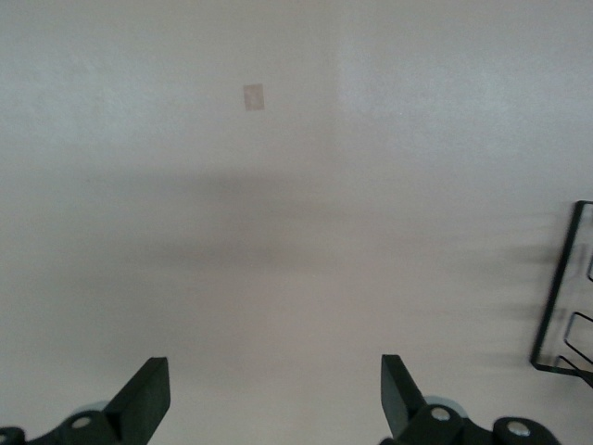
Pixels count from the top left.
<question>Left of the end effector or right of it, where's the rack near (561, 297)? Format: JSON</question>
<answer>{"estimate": "right"}</answer>
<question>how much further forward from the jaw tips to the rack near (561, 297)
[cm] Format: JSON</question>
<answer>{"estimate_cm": 28.5}</answer>
